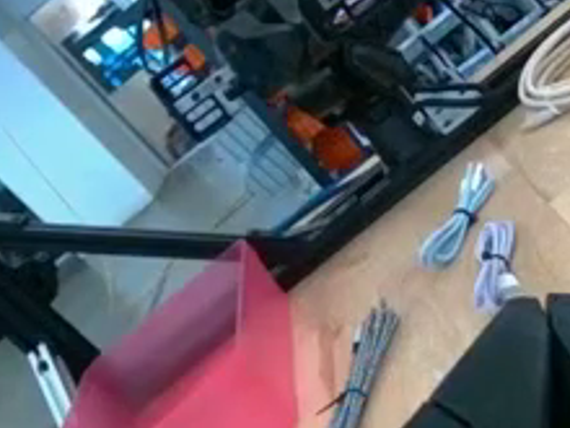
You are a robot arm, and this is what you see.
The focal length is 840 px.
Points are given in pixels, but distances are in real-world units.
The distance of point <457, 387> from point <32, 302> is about 77.2 centimetres.
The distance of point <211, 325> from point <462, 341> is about 34.0 centimetres.
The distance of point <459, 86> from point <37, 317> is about 43.8 centimetres.
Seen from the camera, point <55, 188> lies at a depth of 532.0 centimetres.
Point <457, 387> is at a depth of 7.5 centimetres.
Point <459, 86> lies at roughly 78.5 centimetres from the camera.
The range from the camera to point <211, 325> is 78.5 centimetres.
